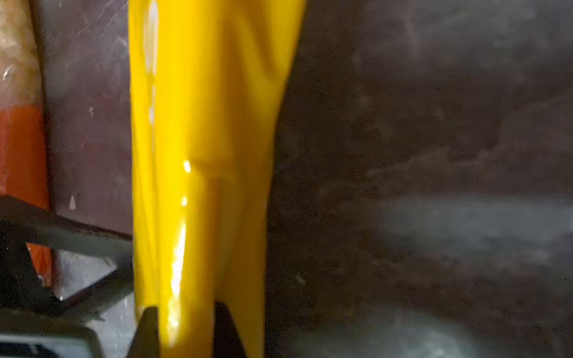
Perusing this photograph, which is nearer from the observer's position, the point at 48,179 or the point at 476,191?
the point at 476,191

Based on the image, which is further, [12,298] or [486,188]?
[12,298]

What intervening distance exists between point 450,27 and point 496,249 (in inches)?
1.83

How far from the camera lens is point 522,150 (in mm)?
100

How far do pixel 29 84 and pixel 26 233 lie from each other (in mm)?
139

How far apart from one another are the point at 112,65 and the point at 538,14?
0.566ft

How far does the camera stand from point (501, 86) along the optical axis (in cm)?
10.0

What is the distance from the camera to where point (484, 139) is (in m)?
0.103

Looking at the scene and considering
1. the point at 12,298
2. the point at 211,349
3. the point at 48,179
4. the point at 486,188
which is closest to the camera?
the point at 211,349

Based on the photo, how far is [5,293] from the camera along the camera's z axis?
0.158m

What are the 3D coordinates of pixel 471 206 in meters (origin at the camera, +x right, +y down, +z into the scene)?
(0.039, 0.004, 0.107)

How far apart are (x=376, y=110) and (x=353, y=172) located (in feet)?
0.056

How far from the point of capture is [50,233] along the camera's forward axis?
0.150 m

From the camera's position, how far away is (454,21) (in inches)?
4.02

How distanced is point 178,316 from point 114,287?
0.101 m

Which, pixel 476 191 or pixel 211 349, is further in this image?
pixel 476 191

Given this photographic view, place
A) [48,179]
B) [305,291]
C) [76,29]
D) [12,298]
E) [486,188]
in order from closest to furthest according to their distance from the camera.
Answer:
[486,188] < [305,291] < [12,298] < [76,29] < [48,179]

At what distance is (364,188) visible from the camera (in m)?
0.121

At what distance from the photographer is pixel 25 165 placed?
0.785 ft

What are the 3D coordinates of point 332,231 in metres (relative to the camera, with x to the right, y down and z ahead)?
(0.011, 0.013, 0.128)

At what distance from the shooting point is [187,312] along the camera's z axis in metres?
0.070

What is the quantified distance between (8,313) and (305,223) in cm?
8.9

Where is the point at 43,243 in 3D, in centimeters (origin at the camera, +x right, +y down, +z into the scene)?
(-9.7, 2.6, 15.1)
